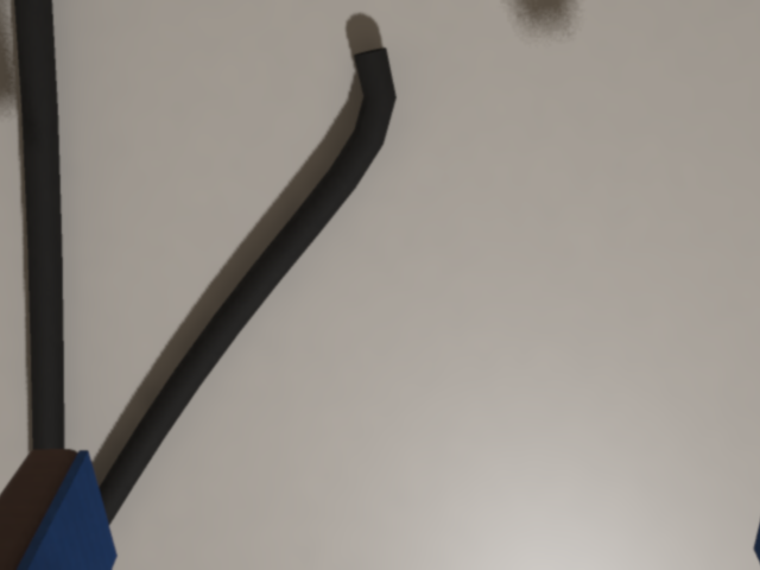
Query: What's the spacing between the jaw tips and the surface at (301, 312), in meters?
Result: 0.070 meters
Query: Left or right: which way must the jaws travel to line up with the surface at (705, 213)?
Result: Right
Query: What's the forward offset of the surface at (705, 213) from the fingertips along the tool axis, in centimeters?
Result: 7.6 centimeters
